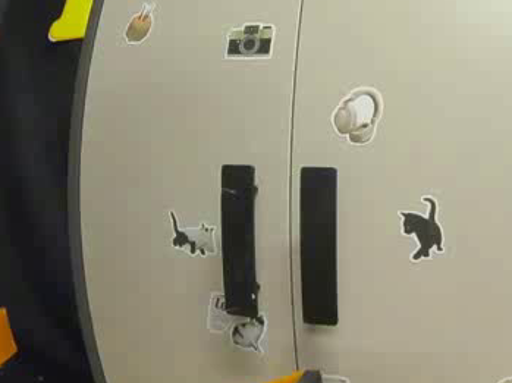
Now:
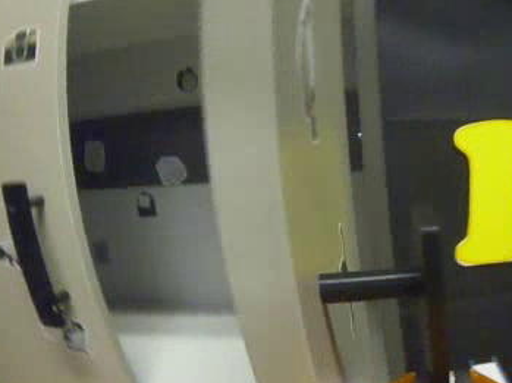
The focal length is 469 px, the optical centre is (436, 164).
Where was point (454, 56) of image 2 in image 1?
out of view
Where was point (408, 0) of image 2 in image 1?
out of view
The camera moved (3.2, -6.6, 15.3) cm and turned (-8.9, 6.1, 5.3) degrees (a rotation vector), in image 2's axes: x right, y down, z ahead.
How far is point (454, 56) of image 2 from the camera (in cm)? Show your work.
Same point in image 1: out of view, so can't triangulate
Estimated depth ≈ 81.9 cm
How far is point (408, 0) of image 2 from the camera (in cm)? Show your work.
Same point in image 1: out of view, so can't triangulate
Estimated depth ≈ 79.5 cm
